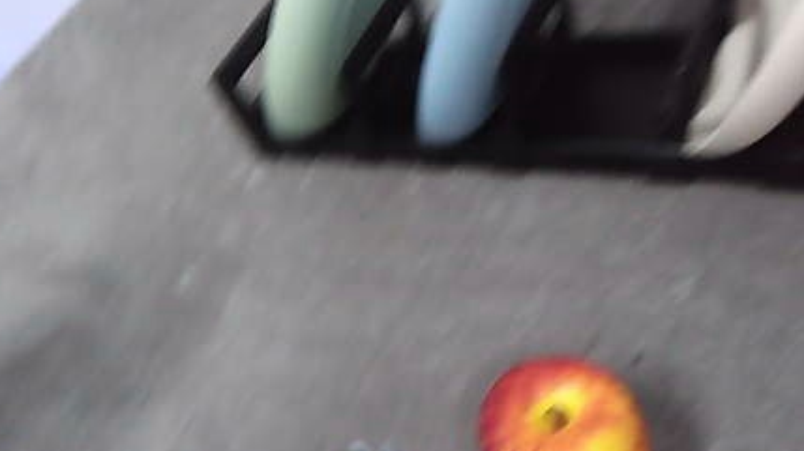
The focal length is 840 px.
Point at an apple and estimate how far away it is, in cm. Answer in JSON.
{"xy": [566, 450], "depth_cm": 33.5}
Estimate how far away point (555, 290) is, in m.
0.465
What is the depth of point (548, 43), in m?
0.559
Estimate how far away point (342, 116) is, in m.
0.585
